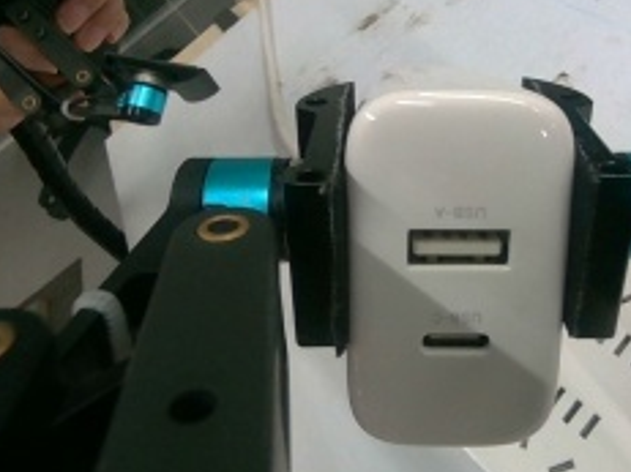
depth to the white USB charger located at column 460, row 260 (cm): 9
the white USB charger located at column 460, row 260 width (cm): 3
